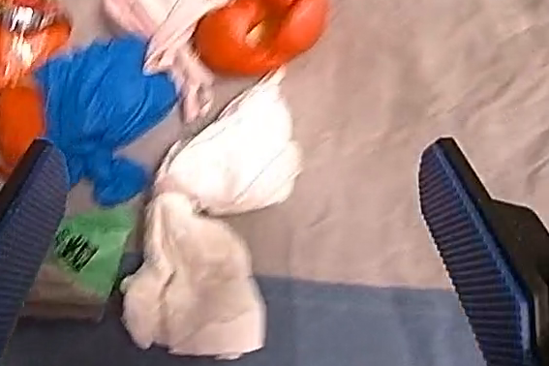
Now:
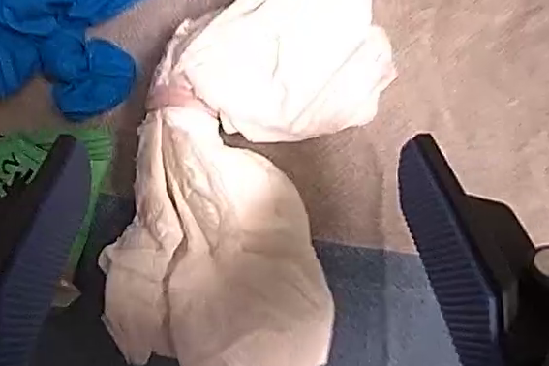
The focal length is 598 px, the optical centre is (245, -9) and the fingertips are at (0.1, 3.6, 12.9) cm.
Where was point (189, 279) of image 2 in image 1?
[175, 295]
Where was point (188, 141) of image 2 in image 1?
[174, 214]
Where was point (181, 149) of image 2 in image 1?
[170, 219]
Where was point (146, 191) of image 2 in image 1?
[150, 244]
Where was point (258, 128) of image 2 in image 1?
[216, 206]
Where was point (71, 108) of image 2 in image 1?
[105, 199]
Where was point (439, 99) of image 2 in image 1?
[333, 186]
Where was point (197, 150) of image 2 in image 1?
[180, 219]
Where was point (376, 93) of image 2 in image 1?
[289, 183]
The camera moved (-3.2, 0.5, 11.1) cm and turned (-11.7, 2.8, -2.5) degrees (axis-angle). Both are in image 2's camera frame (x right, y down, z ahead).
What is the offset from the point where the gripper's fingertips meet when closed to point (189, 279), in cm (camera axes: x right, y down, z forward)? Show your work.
Match in image 1: (175, 295)
Lens distortion: too large to triangulate
Depth ≈ 13.8 cm
Right of the camera ≈ -1.4 cm
Down from the camera ≈ 7.3 cm
From the fingertips = (right, down, depth) − fingertips = (-1.4, 7.3, 13.8) − (0.1, 3.6, 12.9) = (-1.5, 3.7, 0.9) cm
Is that point where the fingertips would close? no
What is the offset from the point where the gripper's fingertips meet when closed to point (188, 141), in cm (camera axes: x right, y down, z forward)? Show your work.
Match in image 1: (174, 214)
Lens distortion: too large to triangulate
Depth ≈ 15.2 cm
Right of the camera = (x − centre x) × depth / focal length = (188 − 245) × 15.2 / 598 = -1.4 cm
Down from the camera = (y − centre y) × depth / focal length = (141 − (-9)) × 15.2 / 598 = 3.8 cm
From the fingertips = (right, down, depth) − fingertips = (-1.4, 3.8, 15.2) − (0.1, 3.6, 12.9) = (-1.5, 0.2, 2.3) cm
Is that point where the fingertips would close? no
